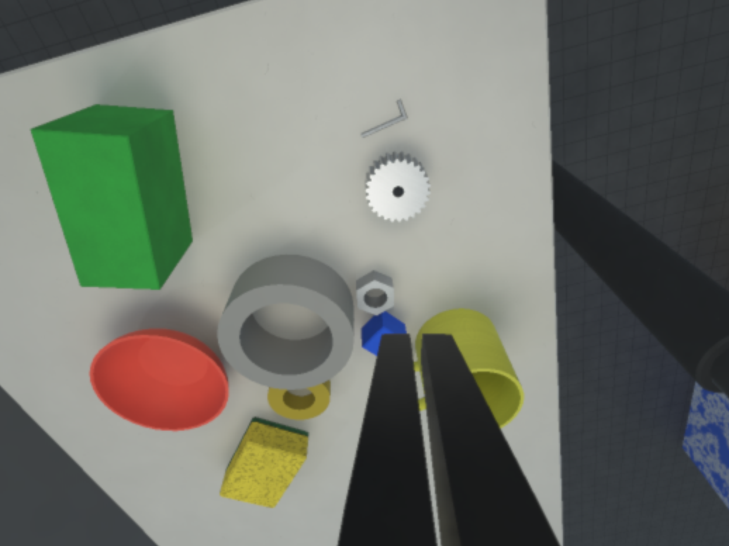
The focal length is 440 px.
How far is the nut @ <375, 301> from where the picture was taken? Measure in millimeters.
394 millimeters.
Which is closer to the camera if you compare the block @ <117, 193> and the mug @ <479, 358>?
The block.
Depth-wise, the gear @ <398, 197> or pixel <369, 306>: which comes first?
The gear @ <398, 197>.
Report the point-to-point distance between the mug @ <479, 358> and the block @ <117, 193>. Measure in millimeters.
279 millimeters.
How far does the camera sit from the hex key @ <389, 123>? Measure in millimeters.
320 millimeters.
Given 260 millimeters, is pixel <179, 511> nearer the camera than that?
Nope.
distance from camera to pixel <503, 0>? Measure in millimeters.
286 millimeters.
